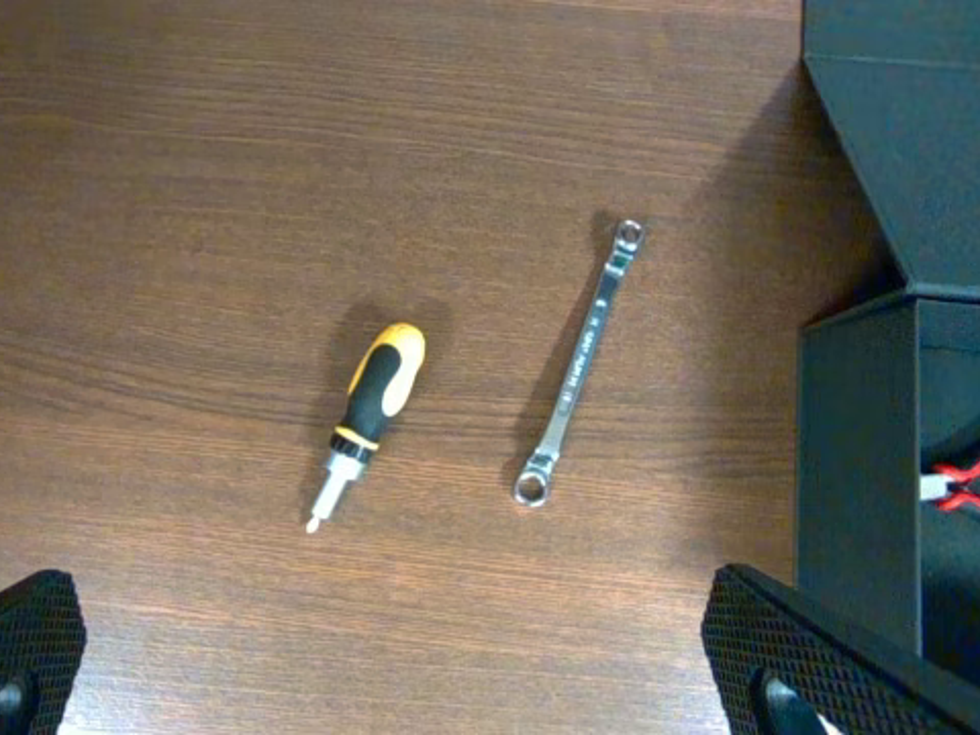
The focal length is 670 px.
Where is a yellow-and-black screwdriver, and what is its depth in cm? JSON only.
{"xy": [393, 358], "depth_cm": 33.9}
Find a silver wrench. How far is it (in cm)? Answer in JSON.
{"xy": [629, 233], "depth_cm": 37.1}
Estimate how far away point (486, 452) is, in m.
0.361
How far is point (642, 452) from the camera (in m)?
0.359
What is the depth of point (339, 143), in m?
0.390
